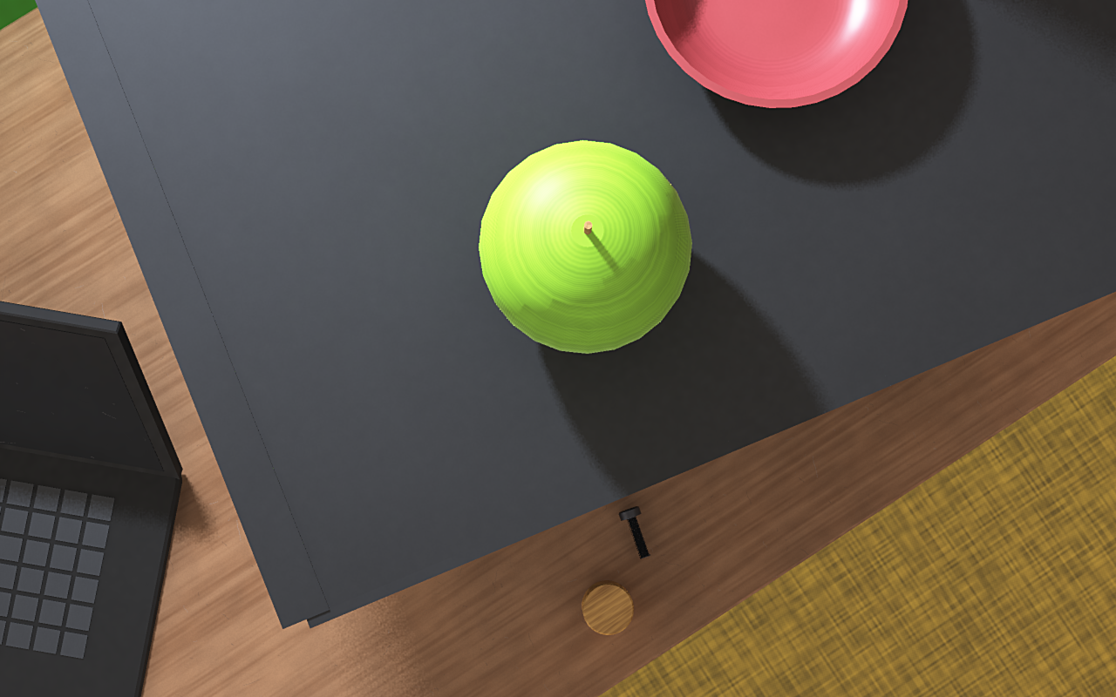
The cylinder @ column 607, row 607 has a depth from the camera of 0.97 meters.
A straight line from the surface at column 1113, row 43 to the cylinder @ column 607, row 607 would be 0.56 meters long.
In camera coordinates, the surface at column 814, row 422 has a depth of 1.00 meters.
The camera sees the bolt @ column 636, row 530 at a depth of 0.99 meters.
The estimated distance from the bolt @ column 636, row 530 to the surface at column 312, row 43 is 0.54 meters.
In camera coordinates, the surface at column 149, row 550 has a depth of 0.98 meters.
